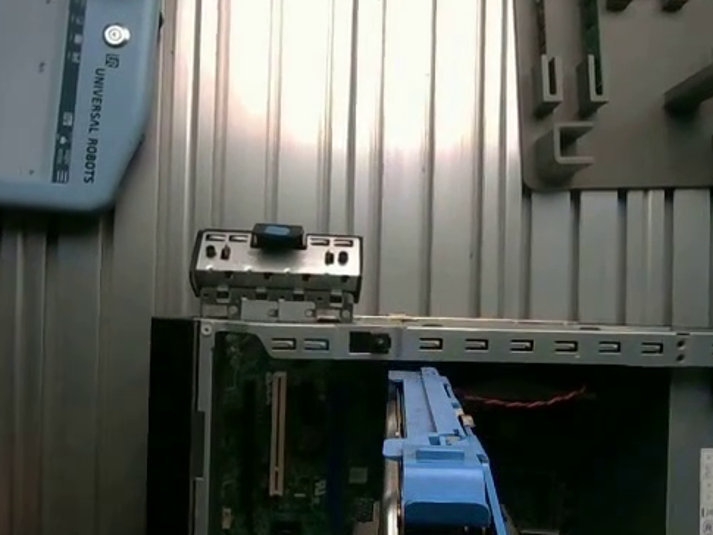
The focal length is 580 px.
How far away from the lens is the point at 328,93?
0.45m

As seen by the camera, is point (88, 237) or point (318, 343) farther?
point (88, 237)

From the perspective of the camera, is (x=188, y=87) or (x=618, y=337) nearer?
(x=618, y=337)

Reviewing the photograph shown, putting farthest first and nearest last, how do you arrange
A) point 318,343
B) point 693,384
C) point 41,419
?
point 41,419 > point 693,384 > point 318,343

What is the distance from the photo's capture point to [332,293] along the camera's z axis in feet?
1.04

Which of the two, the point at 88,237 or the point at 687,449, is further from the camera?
the point at 88,237

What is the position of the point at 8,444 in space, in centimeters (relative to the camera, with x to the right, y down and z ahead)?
(-25.6, 13.0, 42.8)

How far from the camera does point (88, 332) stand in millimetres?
435

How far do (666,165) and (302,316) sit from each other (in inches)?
12.95

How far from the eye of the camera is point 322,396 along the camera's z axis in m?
0.42

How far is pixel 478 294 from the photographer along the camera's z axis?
0.45m

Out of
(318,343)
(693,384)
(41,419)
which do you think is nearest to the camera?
(318,343)

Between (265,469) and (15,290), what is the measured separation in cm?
22.6

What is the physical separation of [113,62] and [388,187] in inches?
8.31

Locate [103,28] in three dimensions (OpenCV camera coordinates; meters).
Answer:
(-0.174, -0.164, 0.415)

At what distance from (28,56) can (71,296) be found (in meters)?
0.17

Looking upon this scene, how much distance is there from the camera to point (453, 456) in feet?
0.40

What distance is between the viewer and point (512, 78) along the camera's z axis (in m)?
0.46

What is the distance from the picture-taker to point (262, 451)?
414 millimetres

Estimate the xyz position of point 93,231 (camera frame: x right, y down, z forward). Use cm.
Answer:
(-19.4, -2.6, 43.9)

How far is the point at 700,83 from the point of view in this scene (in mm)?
416

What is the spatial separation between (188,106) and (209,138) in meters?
0.03

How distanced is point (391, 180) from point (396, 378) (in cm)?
26.1
